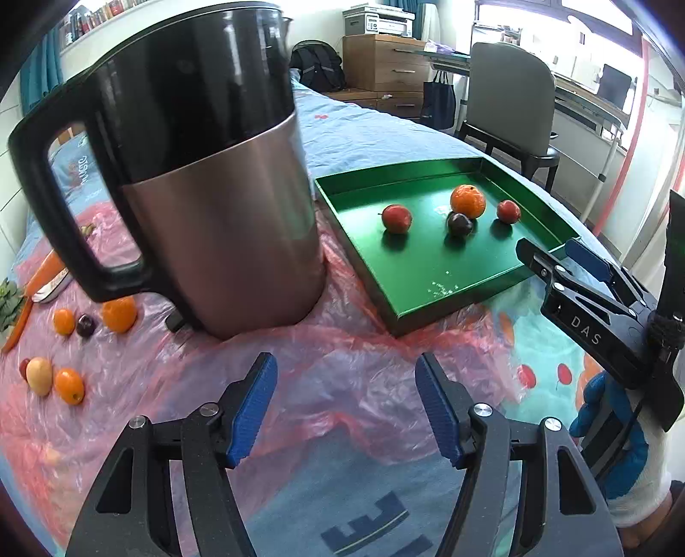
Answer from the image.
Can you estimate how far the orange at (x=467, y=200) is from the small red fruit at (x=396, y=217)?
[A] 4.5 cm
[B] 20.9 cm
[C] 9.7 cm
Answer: C
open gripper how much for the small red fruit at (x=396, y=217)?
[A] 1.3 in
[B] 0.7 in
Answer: A
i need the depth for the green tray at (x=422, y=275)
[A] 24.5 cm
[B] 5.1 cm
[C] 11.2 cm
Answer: A
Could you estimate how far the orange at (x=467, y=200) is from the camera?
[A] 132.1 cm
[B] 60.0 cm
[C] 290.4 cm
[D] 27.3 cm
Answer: D
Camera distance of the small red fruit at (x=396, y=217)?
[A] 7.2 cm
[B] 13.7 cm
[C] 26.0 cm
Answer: C
